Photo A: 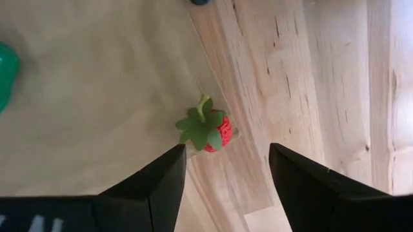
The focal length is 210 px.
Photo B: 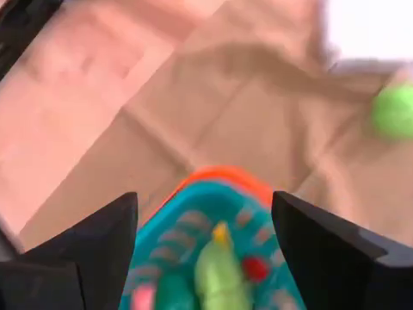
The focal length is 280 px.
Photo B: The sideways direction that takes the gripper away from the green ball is left.
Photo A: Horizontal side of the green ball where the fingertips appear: right
